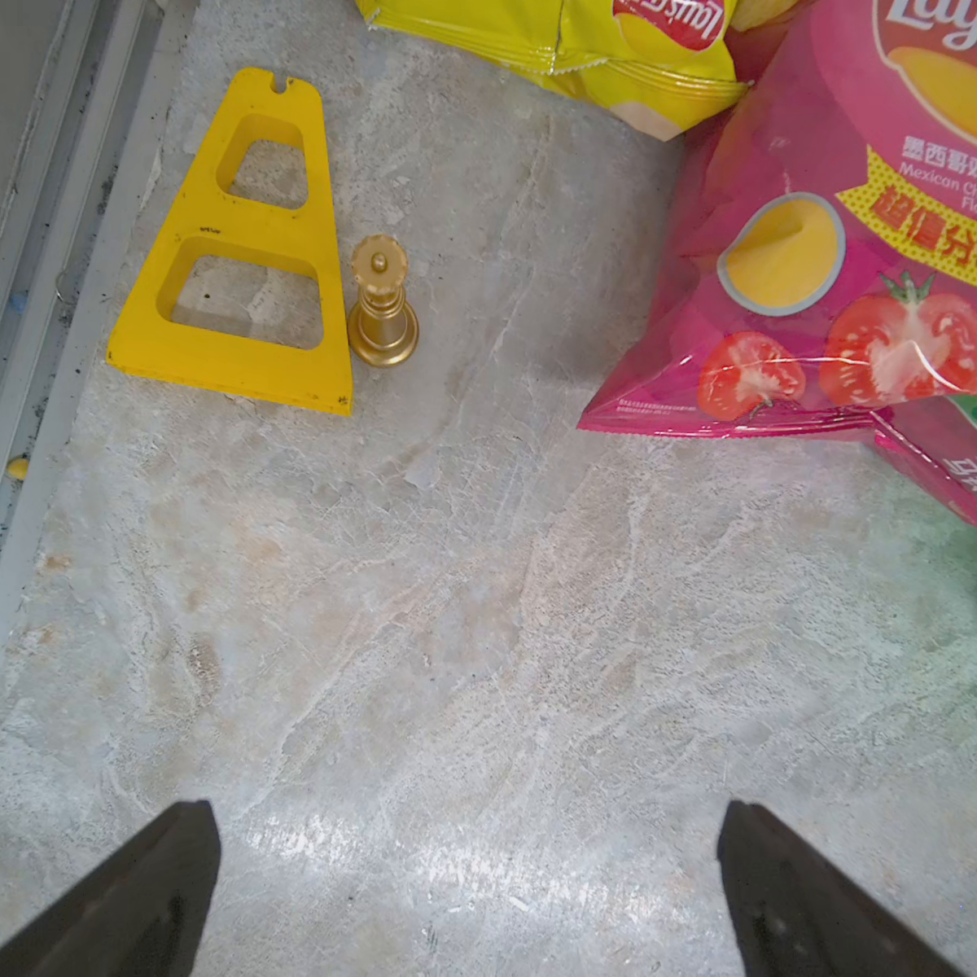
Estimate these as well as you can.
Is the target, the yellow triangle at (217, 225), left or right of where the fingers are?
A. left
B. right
A
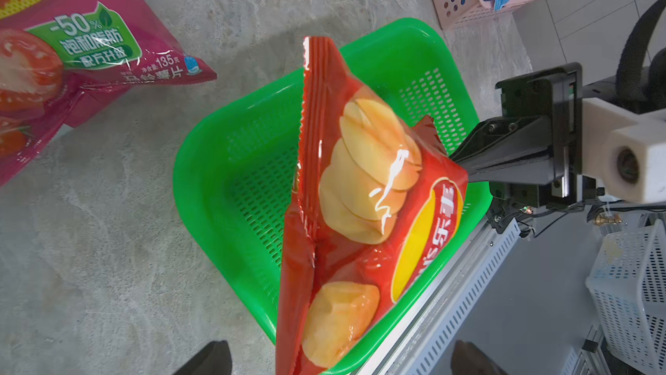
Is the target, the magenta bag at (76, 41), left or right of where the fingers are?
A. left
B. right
A
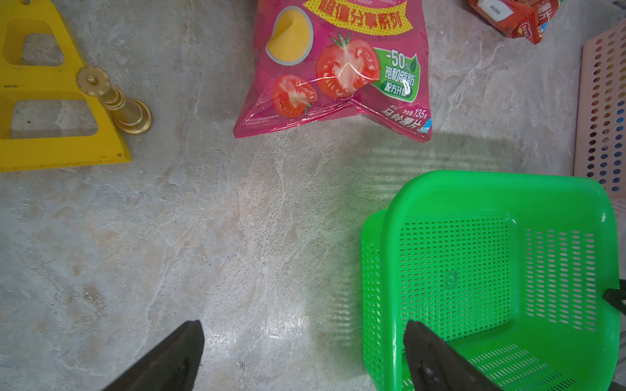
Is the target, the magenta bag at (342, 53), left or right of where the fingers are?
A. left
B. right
B
